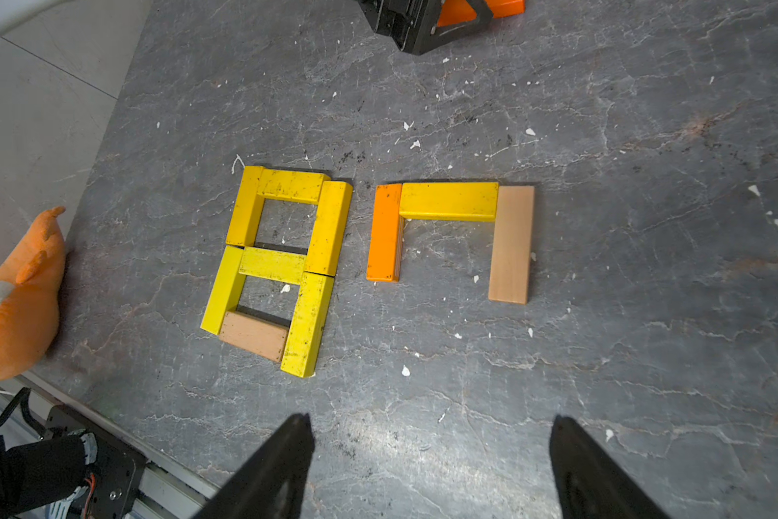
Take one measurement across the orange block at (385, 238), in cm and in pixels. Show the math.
Real size ≈ 8.7 cm
Endpoints: (382, 281), (391, 184)
Size in the image = √((391 − 382)² + (281 − 184)²) = 97 px
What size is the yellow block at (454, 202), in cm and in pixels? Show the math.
Real size ≈ 8.9 cm
Endpoints: (400, 202), (496, 202)
Size in the image = 496 − 400 = 96 px
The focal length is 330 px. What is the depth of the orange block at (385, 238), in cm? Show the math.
Distance from the camera = focal length × real size / size in the image = 330 × 8.7 / 97 = 29.6 cm
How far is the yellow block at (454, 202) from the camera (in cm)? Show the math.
Distance from the camera = focal length × real size / size in the image = 330 × 8.9 / 96 = 30.6 cm
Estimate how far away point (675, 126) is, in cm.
25.5
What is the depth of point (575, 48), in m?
0.30
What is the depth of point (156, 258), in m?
0.44
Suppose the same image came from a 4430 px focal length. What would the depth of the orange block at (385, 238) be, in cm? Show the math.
Distance from the camera = focal length × real size / size in the image = 4430 × 8.7 / 97 = 397.3 cm
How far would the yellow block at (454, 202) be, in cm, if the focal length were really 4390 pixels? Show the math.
Distance from the camera = focal length × real size / size in the image = 4390 × 8.9 / 96 = 407.0 cm
